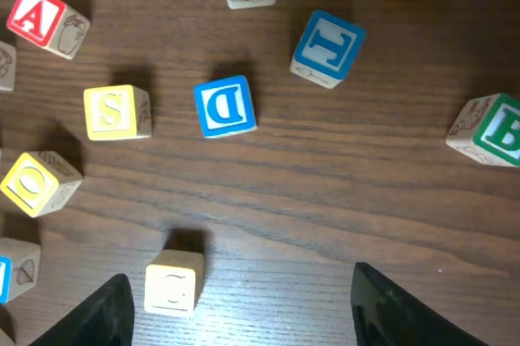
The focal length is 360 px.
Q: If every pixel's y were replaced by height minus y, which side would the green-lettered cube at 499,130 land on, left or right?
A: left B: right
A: B
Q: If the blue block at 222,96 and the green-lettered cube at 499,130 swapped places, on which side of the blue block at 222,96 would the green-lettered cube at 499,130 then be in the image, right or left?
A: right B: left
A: B
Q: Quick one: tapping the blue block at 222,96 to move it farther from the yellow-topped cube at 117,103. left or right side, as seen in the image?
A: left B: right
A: A
